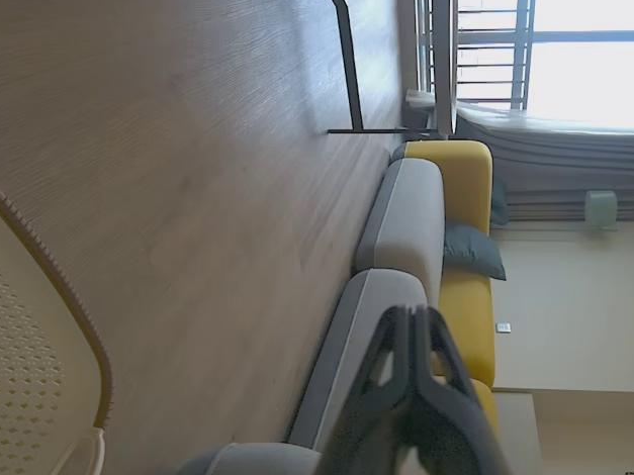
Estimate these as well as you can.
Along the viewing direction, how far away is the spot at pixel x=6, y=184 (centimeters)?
Maybe 62.7 centimeters.
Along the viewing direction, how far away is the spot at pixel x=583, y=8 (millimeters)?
I'd estimate 3222 millimeters.
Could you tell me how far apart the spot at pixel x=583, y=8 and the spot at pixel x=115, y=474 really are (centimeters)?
380.6 centimeters
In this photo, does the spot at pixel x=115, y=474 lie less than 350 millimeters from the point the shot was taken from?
no
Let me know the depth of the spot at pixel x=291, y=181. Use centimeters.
Roughly 145.8 centimeters.
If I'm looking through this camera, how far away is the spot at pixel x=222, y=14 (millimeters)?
Looks like 1094 millimeters.
